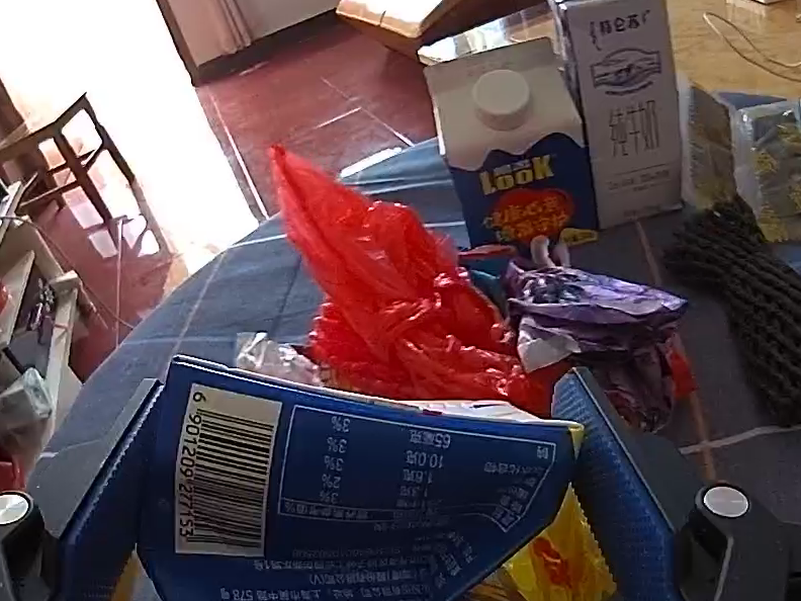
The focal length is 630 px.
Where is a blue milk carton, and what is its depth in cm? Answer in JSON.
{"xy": [504, 106], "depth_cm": 29.3}
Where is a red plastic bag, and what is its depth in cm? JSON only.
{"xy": [403, 326], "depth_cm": 20.8}
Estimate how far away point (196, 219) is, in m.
2.038
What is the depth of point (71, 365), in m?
1.449
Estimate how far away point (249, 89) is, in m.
3.091
